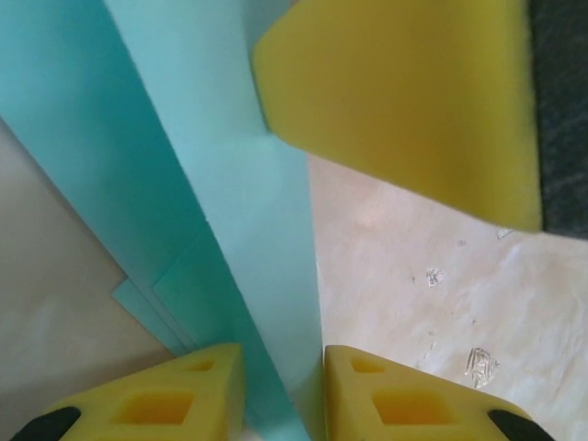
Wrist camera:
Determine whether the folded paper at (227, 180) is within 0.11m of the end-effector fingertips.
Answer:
yes
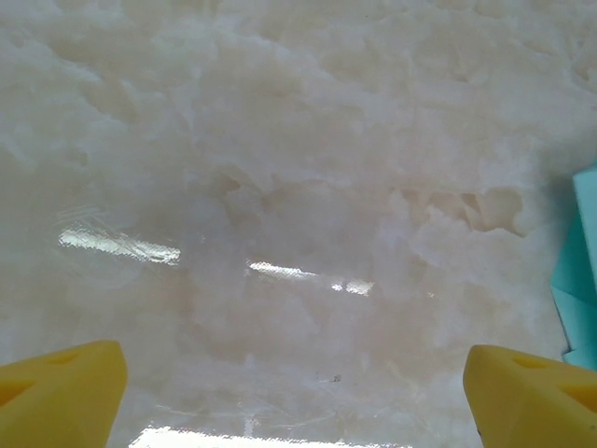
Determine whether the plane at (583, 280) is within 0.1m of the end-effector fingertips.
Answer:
no
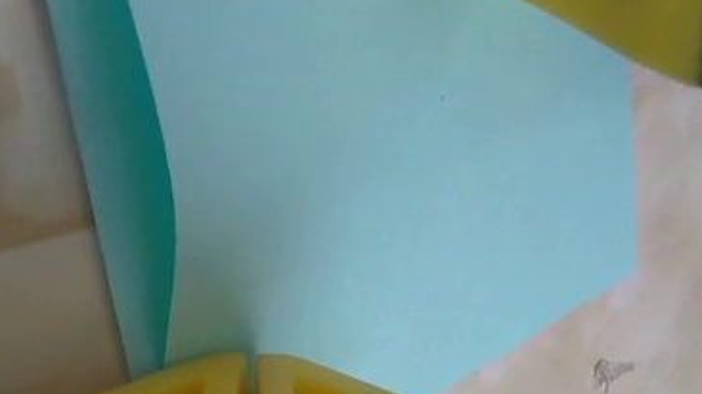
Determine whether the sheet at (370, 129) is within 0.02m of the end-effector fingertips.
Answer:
no
